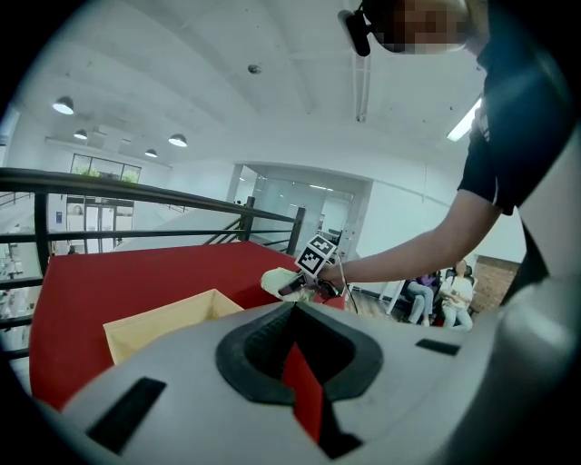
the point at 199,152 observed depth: 13.4ft
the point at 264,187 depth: 17.7ft
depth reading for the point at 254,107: 9.6ft
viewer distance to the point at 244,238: 4.5ft
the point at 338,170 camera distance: 8.5ft
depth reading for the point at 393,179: 7.3ft
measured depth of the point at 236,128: 11.4ft
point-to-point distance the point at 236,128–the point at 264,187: 8.0ft
